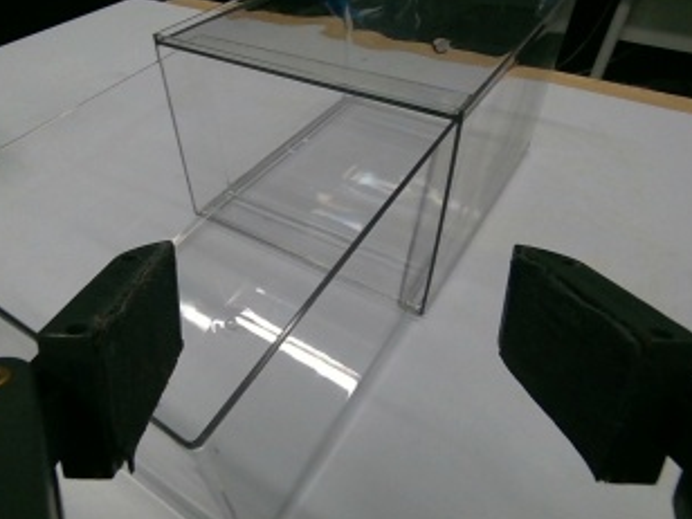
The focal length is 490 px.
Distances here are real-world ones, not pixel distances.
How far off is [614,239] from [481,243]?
7.7cm

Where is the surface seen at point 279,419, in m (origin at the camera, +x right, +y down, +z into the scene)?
(-0.029, 0.069, 0.208)

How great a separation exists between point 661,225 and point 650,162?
0.234 feet

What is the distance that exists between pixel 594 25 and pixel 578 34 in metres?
0.055

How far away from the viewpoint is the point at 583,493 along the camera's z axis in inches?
7.69

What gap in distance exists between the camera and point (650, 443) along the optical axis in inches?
2.87

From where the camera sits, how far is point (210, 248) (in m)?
0.285

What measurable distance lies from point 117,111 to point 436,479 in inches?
8.58

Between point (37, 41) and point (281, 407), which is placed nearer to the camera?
point (281, 407)

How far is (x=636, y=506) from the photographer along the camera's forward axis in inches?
7.60

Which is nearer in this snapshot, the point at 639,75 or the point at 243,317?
the point at 243,317

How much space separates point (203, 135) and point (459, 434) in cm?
20.2

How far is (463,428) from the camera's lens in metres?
0.212

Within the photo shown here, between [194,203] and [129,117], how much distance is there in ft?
0.237

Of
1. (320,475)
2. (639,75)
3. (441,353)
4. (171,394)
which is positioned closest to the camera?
(320,475)

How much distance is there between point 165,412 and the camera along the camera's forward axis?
0.211 m

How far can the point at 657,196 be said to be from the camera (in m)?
0.330

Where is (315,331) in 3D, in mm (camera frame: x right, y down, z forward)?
(-15, 36, 242)

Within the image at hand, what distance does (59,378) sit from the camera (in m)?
0.063

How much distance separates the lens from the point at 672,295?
26.9 cm

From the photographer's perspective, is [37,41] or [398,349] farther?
[37,41]

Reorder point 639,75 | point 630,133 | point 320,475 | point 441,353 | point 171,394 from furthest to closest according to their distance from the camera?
point 639,75
point 630,133
point 441,353
point 171,394
point 320,475

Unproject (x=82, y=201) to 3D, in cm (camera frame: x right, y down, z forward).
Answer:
(-14.6, -3.2, 25.7)
